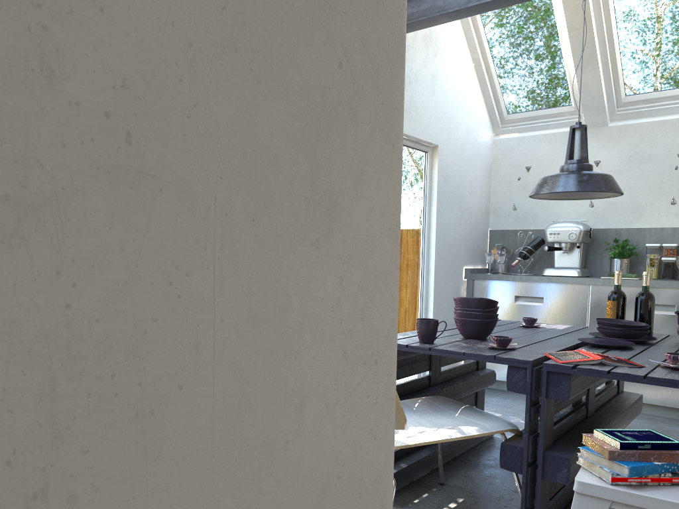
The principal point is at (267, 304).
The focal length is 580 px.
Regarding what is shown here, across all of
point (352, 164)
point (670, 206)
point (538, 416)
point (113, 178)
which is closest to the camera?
point (113, 178)

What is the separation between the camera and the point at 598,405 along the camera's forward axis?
2.95 m

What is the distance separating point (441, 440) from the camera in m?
2.33

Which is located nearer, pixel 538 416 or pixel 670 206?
pixel 538 416

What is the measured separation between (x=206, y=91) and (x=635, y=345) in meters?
2.85

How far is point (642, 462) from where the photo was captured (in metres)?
1.80

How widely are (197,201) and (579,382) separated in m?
2.19

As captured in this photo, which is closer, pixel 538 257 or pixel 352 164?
pixel 352 164

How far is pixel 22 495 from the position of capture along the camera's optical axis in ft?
1.51

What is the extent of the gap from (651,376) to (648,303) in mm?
1260

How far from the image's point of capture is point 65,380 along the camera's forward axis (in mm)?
482

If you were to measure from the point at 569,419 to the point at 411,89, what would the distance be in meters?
2.87

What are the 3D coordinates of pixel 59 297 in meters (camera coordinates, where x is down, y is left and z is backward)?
(-0.01, 0.17, -0.47)

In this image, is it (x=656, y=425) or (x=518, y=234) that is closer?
(x=656, y=425)

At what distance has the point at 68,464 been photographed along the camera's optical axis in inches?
19.3

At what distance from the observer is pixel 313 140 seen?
708 millimetres

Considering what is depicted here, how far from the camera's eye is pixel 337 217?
76 cm

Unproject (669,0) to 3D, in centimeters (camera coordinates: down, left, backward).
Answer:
(-223, -297, -425)

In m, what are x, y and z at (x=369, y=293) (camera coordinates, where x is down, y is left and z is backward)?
(-0.01, -0.15, -0.83)

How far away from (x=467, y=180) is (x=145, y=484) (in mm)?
5303

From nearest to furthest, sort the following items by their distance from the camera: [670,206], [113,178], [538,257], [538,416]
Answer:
1. [113,178]
2. [538,416]
3. [670,206]
4. [538,257]

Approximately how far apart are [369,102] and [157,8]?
36 cm

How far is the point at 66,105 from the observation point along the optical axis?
1.54 ft
